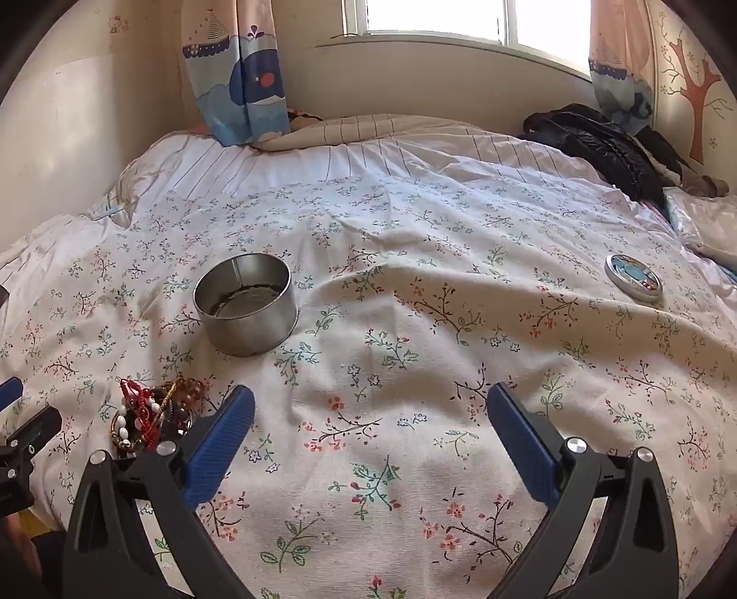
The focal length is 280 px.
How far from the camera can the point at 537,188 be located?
48.6 cm

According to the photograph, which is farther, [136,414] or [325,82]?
[325,82]

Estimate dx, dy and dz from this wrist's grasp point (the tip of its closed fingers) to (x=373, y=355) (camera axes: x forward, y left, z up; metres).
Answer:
(0.091, -0.002, 0.001)

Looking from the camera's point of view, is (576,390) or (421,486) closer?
(421,486)

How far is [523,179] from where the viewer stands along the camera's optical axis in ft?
1.738

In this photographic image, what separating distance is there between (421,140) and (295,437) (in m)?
0.802

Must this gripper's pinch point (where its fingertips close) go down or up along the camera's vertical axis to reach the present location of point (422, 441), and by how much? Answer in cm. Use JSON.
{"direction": "down", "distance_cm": 4.5}

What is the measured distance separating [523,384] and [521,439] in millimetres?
144

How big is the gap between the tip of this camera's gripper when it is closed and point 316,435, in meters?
0.076

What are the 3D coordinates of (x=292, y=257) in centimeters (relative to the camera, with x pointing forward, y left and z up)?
(34.4, 9.8, 6.5)

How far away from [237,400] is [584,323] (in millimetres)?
270

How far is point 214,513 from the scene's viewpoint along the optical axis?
11.6 centimetres

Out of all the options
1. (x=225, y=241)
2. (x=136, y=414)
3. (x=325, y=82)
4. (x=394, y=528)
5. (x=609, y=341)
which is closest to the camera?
(x=394, y=528)

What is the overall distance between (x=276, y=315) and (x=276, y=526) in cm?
16.9

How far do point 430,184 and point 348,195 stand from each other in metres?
0.166

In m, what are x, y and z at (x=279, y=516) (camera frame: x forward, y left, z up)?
(0.120, 0.050, -0.115)

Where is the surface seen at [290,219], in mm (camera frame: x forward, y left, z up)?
(416, 123, 140)

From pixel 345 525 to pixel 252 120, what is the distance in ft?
3.520

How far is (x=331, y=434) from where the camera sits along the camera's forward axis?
0.179 meters

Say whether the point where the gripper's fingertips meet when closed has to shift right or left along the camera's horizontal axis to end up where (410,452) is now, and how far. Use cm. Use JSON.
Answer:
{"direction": "right", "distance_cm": 2.3}

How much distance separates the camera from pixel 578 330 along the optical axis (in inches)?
8.20

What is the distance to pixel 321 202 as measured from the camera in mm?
469

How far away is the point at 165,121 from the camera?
2.469 ft

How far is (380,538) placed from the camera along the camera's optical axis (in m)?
0.113

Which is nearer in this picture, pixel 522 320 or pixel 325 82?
pixel 522 320

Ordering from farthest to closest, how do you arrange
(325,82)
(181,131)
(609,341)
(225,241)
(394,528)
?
(325,82) → (181,131) → (225,241) → (609,341) → (394,528)

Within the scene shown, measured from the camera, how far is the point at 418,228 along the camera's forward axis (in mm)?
338
